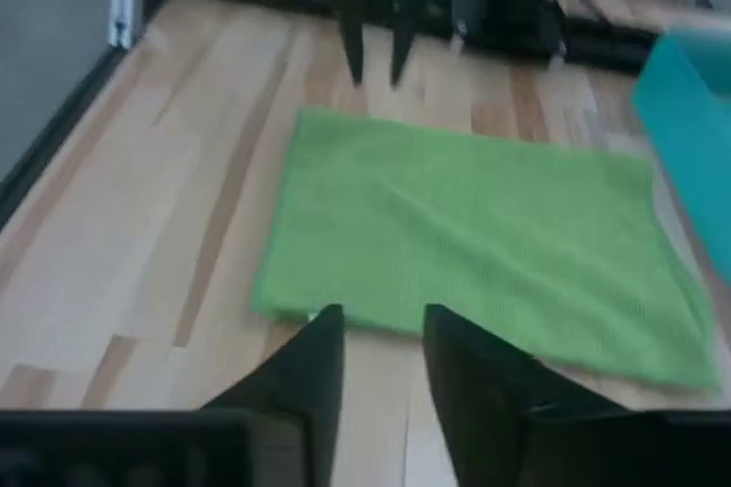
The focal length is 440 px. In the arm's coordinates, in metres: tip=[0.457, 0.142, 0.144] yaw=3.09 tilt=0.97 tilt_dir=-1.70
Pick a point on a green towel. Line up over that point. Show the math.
Green towel: at (498, 227)
Going straight down, the gripper lands at: (322, 442)
Offset right in the image ≈ 0.128 m
Offset up in the image ≈ 0.153 m
Image right, in the arm's axes = (cos(yaw), sin(yaw)) = (cos(3.09), sin(3.09)) = (-0.999, 0.052)
Image up, in the arm's axes = (-sin(yaw), cos(yaw)) = (-0.052, -0.999)
Move = offset right × image right + offset up × image up = 0.128 × (-0.999, 0.052) + 0.153 × (-0.052, -0.999) = (-0.136, -0.146) m
New position = tip + move = (0.457, 0.142) + (-0.136, -0.146) = (0.321, -0.004) m
Length of the move = √((-0.136)² + (-0.146)²) = 0.200 m
Lined up already (within 0.02 m)? 0.200 ≥ 0.02, so no
